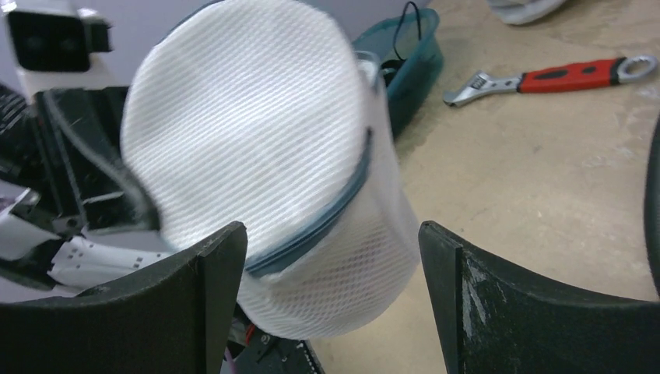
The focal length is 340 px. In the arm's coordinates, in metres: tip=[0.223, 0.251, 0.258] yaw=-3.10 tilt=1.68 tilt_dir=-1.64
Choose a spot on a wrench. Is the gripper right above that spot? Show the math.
Wrench: at (603, 73)
Spot straight below the gripper: (332, 227)
Offset right in the image ~ 0.192 m
Offset up in the image ~ 0.251 m
Image right, in the arm's axes = (cos(yaw), sin(yaw)) = (cos(-3.10), sin(-3.10)) = (-0.999, -0.042)
Image up, in the arm's axes = (-sin(yaw), cos(yaw)) = (0.042, -0.999)
Move = offset right * image right + offset up * image up = 0.192 * (-0.999, -0.042) + 0.251 * (0.042, -0.999) = (-0.181, -0.259) m
New position = tip + move = (0.223, 0.251) + (-0.181, -0.259) = (0.042, -0.008) m
Length of the move = sqrt((-0.181)**2 + (-0.259)**2) = 0.316 m
Lined up (within 0.02 m)? 0.316 >= 0.02, so no
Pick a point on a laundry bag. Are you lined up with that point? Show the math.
Laundry bag: at (258, 147)
Spot straight below the gripper: (332, 227)
Offset right in the image ~ -0.022 m
Offset up in the image ~ 0.046 m
Image right, in the arm's axes = (cos(yaw), sin(yaw)) = (cos(-3.10), sin(-3.10)) = (-0.999, -0.042)
Image up, in the arm's axes = (-sin(yaw), cos(yaw)) = (0.042, -0.999)
Move = offset right * image right + offset up * image up = -0.022 * (-0.999, -0.042) + 0.046 * (0.042, -0.999) = (0.024, -0.045) m
New position = tip + move = (0.223, 0.251) + (0.024, -0.045) = (0.247, 0.206) m
Length of the move = sqrt(0.024**2 + (-0.045)**2) = 0.051 m
Lined up (within 0.02 m)? 0.051 >= 0.02, so no
